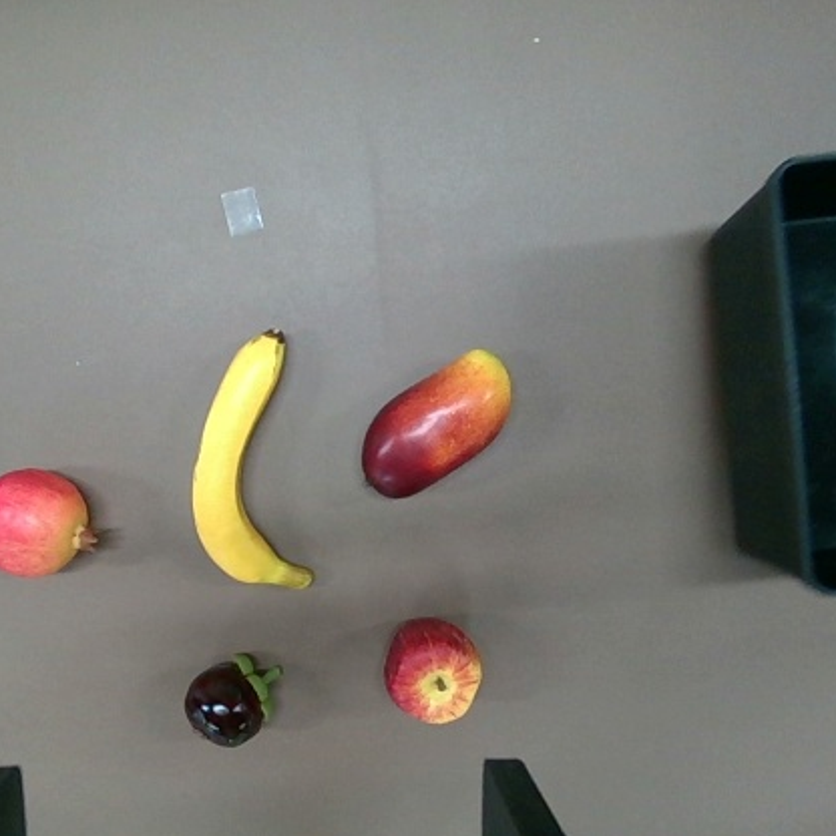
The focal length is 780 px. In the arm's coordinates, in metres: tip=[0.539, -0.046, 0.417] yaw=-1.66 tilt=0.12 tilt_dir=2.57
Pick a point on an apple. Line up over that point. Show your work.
Apple: pixel (433, 670)
Spot straight below the gripper: (325, 459)
Offset right in the picture ≈ 0.074 m
Offset up in the picture ≈ -0.139 m
Picture right, in the arm's axes = (cos(yaw), sin(yaw)) = (cos(-1.66), sin(-1.66)) = (-0.089, -0.996)
Picture up, in the arm's axes = (-sin(yaw), cos(yaw)) = (0.996, -0.089)
Move = offset right * picture right + offset up * picture up = 0.074 * (-0.089, -0.996) + (-0.139) * (0.996, -0.089) = (-0.145, -0.061) m
Goal = tip + move = (0.539, -0.046) + (-0.145, -0.061) = (0.394, -0.107) m
Distance to move = sqrt((-0.145)^2 + (-0.061)^2) = 0.157 m
Lined up already (within 0.02 m)? 0.157 >= 0.02, so no
